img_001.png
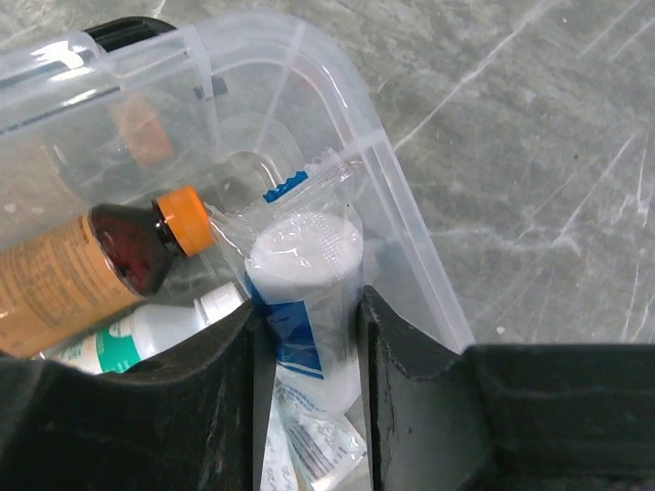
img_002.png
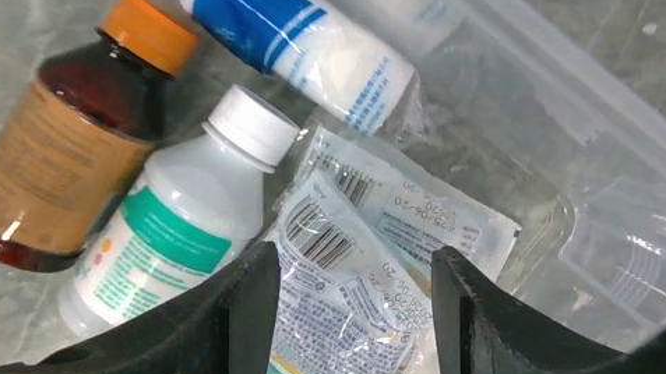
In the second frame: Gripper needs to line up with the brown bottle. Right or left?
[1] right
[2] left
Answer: [2] left
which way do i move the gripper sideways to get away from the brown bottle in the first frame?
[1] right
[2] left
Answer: [1] right
